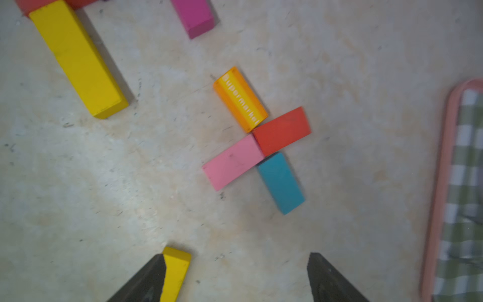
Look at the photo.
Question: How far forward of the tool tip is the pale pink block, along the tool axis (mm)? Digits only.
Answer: 88

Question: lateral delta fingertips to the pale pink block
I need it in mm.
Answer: 7 left

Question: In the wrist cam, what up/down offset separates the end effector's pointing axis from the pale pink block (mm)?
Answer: 7 up

